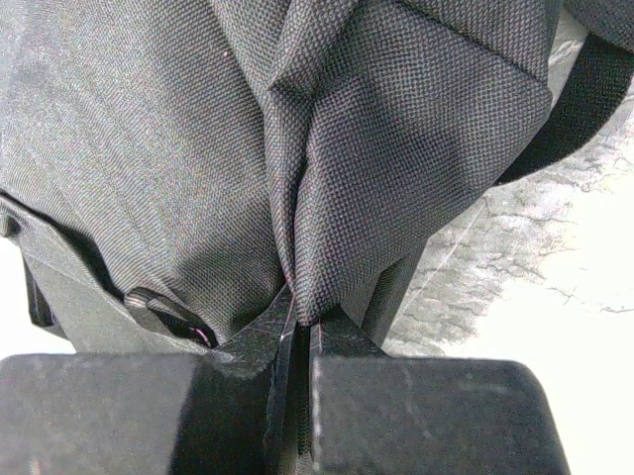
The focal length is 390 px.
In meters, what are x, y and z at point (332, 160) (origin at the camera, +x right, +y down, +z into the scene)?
(0.002, -0.021, 0.108)

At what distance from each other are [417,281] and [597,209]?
0.088m

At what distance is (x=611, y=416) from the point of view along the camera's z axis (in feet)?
0.531

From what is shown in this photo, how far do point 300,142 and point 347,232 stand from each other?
2.9 cm

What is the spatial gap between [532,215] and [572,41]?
68mm

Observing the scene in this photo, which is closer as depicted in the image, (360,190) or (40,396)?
(40,396)

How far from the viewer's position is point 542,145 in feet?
0.508

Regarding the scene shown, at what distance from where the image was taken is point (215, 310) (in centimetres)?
16.5

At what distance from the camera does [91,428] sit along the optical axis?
0.098 feet

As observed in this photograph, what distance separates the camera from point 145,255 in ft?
0.573

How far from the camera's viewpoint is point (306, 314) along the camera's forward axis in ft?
0.330

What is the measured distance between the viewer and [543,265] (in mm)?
167

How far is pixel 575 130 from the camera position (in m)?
0.149

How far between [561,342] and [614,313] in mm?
25

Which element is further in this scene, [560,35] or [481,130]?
[560,35]

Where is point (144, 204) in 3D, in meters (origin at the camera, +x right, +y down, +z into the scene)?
(-0.079, -0.014, 0.169)

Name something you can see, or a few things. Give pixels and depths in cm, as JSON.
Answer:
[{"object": "student bag", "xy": [327, 168], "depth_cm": 10.8}]

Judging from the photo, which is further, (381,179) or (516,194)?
(516,194)
